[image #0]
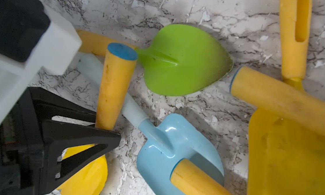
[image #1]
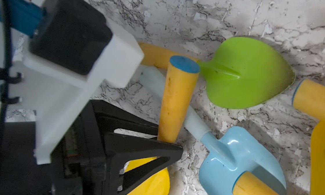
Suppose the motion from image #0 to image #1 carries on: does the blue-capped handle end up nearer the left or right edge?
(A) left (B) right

B

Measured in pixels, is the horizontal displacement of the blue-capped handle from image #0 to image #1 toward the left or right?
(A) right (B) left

A

